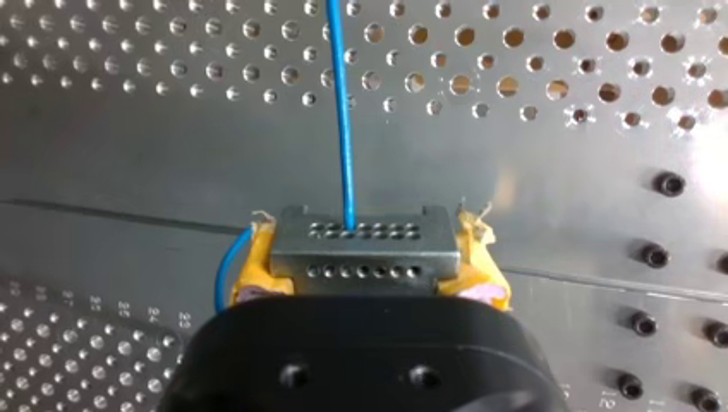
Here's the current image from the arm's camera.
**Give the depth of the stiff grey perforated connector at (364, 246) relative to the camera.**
Roughly 12.2 cm.

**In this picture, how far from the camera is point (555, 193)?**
Maybe 23.7 cm.

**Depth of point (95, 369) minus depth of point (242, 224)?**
4.7 cm farther.

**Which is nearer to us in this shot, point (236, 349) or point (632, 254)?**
That's point (236, 349).

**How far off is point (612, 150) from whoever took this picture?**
I'd estimate 22.8 cm.

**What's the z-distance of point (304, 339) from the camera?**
8.2 cm, roughly.

